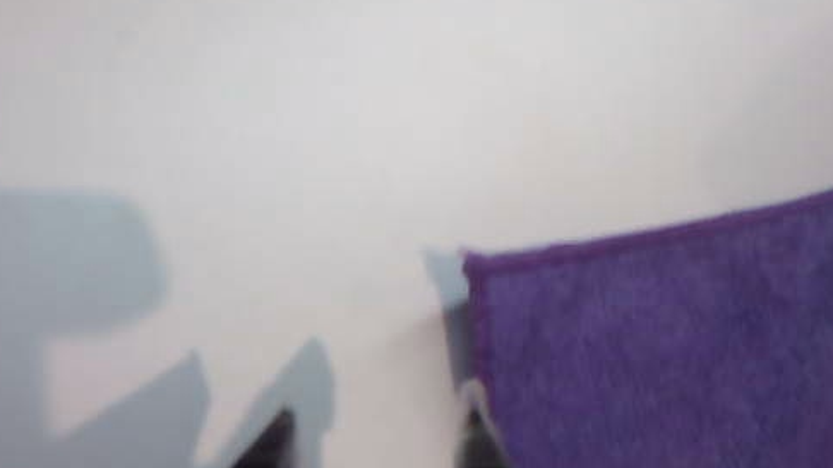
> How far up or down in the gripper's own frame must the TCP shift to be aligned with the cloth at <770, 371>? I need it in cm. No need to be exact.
7 centimetres down
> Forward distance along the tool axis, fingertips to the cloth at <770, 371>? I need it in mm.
80 millimetres
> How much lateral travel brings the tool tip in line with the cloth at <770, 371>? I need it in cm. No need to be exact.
9 centimetres to the right
